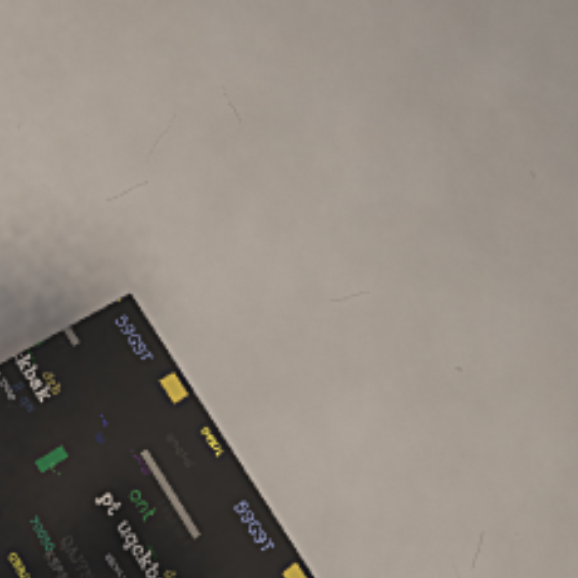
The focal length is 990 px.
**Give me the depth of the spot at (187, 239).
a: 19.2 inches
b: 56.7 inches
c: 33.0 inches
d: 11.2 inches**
a

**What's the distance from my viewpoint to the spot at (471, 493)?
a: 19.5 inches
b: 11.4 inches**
a

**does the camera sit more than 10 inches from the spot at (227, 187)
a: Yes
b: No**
a

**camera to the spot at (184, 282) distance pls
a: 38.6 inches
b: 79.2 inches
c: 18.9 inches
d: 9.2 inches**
c

